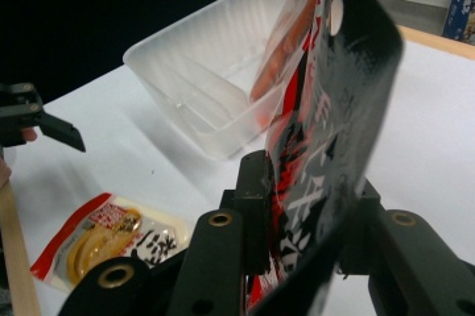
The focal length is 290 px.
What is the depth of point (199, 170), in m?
0.307
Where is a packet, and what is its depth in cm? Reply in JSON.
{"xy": [114, 228], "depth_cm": 26.5}
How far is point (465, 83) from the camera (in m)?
0.318
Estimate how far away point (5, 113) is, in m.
0.226
